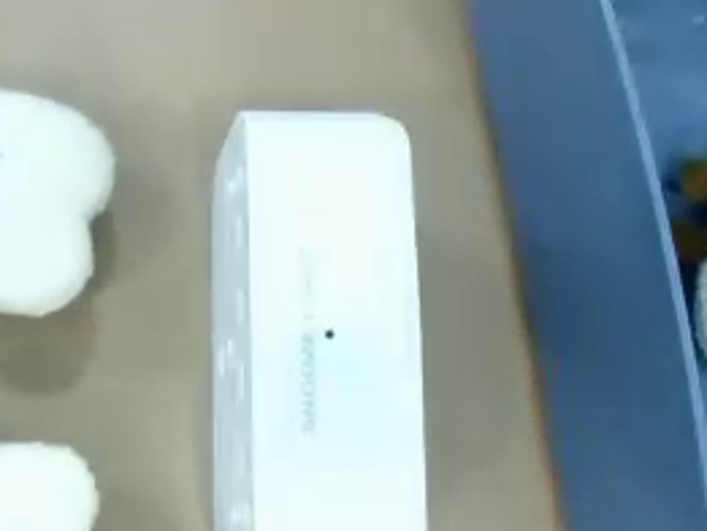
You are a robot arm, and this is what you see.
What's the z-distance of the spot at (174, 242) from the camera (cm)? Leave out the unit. 32.0
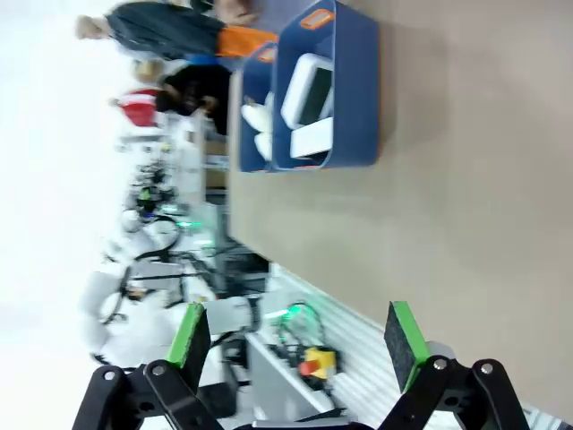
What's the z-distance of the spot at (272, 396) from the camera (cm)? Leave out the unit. 111.0
